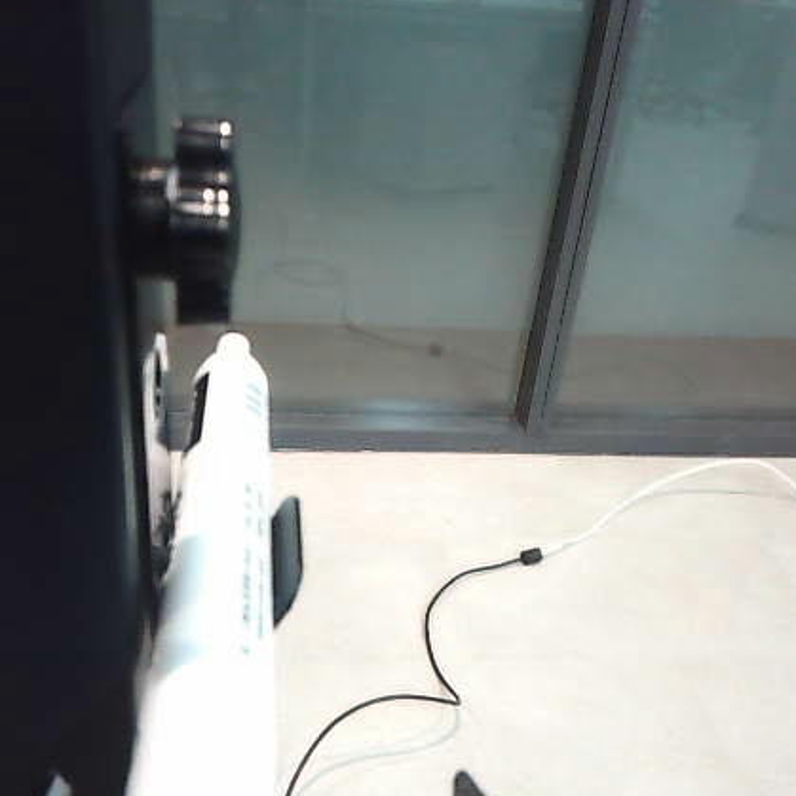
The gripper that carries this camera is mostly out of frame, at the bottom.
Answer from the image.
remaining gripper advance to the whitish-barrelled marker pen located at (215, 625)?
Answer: Looks like 1.9 cm.
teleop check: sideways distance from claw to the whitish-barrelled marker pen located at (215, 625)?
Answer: 0.8 cm left, more or less.
